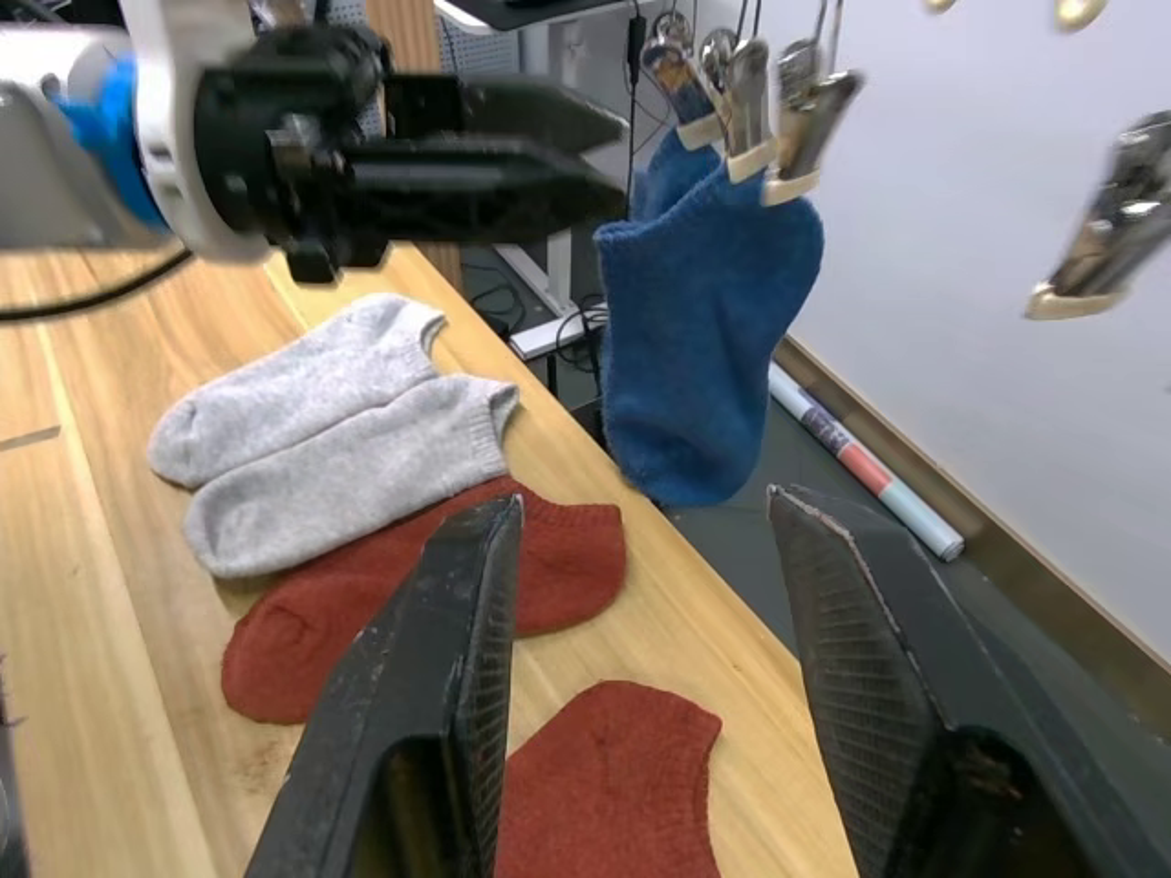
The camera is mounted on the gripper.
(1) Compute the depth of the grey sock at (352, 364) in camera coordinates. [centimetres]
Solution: around 44.5 centimetres
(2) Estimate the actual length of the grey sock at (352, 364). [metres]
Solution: around 0.192 metres
